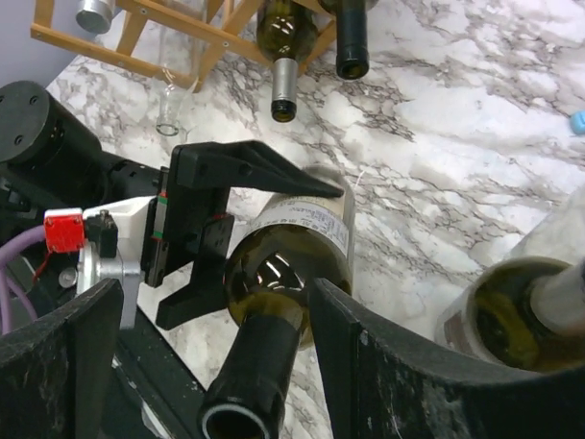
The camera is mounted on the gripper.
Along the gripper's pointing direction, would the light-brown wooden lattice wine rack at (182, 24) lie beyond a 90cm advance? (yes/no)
No
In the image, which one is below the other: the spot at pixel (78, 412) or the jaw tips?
The spot at pixel (78, 412)
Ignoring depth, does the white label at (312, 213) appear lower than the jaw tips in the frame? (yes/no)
No
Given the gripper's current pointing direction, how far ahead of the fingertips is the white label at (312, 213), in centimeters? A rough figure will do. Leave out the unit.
9
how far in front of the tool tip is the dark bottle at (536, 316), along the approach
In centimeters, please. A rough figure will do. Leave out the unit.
2
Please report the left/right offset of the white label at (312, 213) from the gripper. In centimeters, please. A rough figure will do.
right: 5
